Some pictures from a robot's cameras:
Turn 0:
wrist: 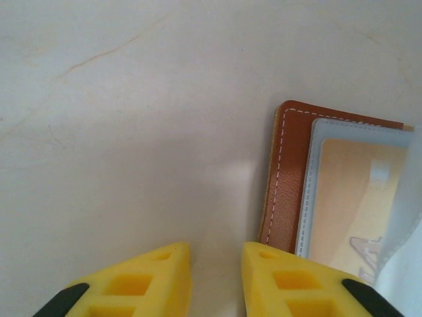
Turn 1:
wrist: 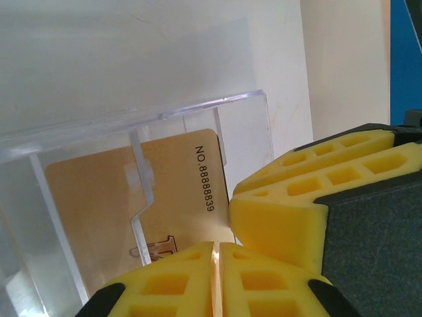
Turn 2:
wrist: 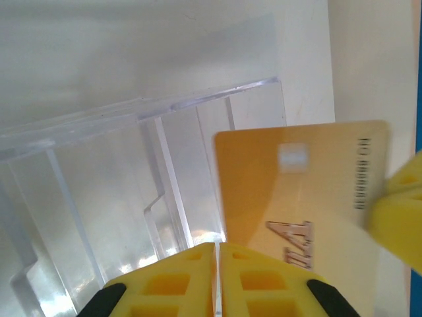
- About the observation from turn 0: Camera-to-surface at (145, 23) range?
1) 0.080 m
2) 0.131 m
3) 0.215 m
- 1)
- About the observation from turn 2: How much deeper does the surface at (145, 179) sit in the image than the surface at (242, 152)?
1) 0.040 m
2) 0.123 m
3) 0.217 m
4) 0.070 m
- 1)
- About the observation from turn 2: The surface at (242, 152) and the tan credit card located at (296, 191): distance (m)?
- 0.024 m
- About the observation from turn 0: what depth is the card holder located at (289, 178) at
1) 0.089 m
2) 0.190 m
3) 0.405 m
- 1)
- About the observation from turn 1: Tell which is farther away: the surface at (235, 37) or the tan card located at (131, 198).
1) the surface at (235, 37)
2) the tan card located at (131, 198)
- 1)
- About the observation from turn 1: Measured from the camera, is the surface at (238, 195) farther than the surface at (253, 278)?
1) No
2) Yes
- 2)
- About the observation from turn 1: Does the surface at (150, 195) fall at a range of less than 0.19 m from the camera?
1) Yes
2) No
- 1)
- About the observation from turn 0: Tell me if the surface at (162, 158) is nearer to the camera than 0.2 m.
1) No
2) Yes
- 2)
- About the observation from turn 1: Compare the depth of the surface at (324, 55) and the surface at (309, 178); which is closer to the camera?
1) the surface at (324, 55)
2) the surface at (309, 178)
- 2)
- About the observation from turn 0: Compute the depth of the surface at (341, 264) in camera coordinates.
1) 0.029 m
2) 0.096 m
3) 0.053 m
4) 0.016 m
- 2)
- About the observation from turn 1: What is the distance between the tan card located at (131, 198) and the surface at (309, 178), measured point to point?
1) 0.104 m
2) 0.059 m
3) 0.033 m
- 2)
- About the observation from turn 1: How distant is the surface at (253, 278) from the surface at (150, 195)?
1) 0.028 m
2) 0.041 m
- 2)
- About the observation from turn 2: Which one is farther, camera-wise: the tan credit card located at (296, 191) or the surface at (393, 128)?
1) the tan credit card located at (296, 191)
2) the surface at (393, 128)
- 2)
